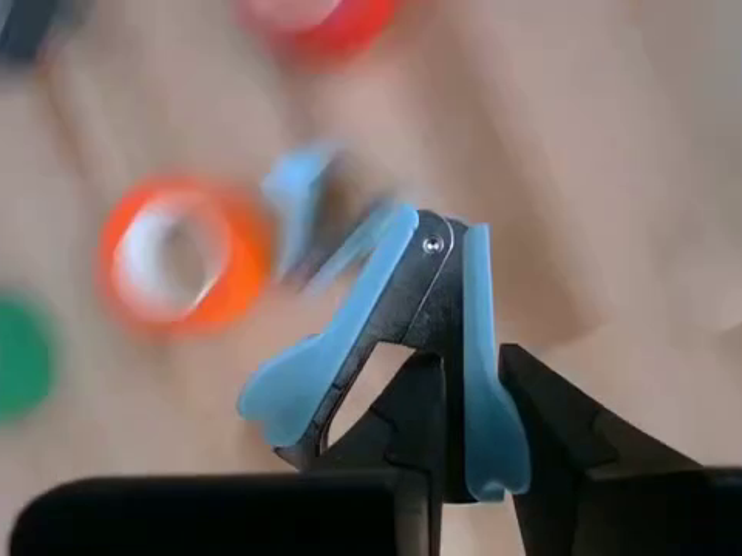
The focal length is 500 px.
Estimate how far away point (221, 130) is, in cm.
21.8
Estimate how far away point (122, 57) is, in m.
0.222
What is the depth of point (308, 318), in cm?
21.7
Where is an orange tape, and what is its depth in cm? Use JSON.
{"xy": [173, 201], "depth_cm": 19.6}
